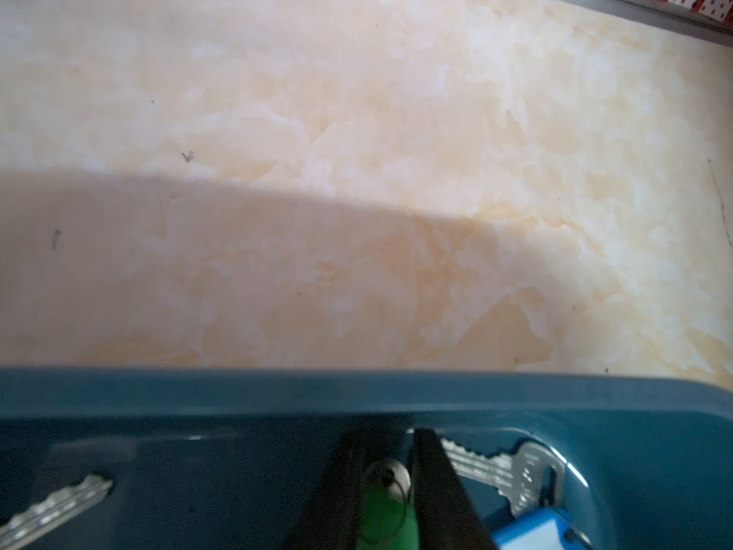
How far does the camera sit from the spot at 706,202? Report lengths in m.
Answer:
0.166m.
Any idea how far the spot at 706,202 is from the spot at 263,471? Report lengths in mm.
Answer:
257mm.
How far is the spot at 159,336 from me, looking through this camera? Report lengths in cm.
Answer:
10.5cm.
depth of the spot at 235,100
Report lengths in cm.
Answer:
13.0cm.
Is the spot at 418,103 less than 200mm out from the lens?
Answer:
Yep.
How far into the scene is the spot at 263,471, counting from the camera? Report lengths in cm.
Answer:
9.8cm.
